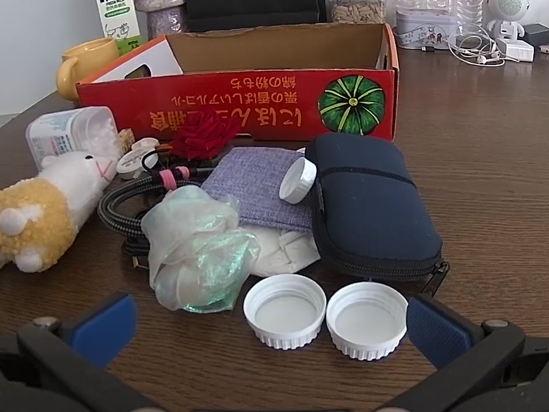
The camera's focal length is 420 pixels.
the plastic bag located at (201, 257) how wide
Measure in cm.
5.8 centimeters
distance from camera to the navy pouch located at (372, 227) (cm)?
21.2 centimeters
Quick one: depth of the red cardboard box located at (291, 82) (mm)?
352 millimeters
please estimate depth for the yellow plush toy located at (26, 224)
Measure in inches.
9.2 inches
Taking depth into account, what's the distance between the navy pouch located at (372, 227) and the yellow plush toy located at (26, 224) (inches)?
8.3 inches
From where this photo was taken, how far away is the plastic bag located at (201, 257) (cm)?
20.3 centimeters
